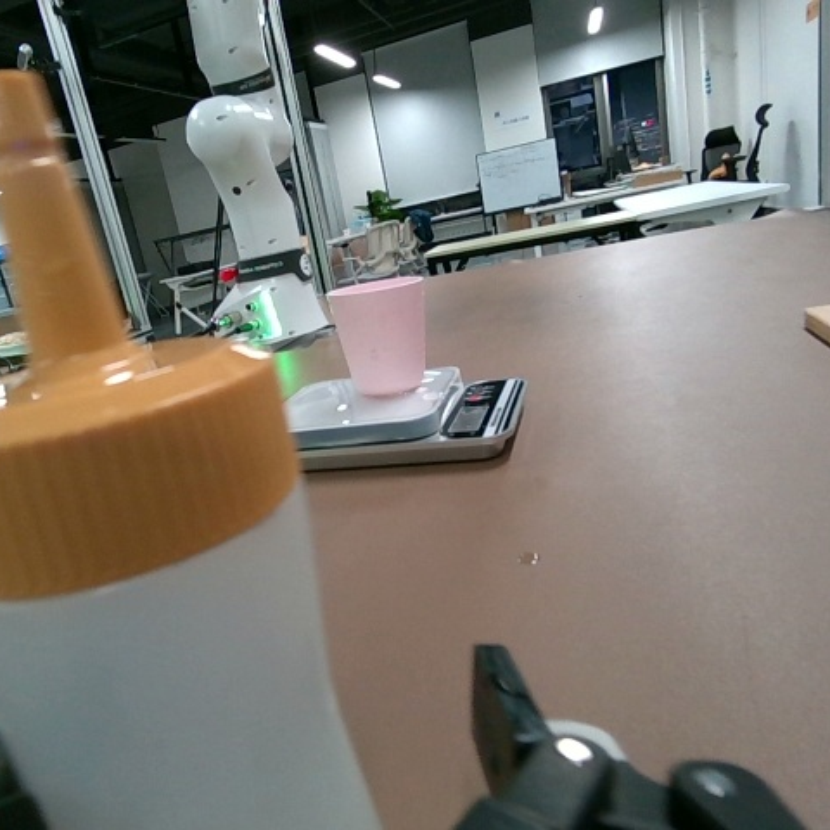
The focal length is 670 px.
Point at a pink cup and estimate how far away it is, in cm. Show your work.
Location: (377, 315)
Edges: (374, 283), (394, 393)
Size in pixels = √((394 − 374)² + (393 − 283)²) = 112 px
Actual size ≈ 8.7 cm
Depth = focal length × actual size / size in pixels = 670 × 8.7 / 112 = 52.0 cm
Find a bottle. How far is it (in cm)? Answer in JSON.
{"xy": [132, 604], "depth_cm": 7.5}
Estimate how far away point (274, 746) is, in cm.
9.1
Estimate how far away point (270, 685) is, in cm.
8.8
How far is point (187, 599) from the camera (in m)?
0.078
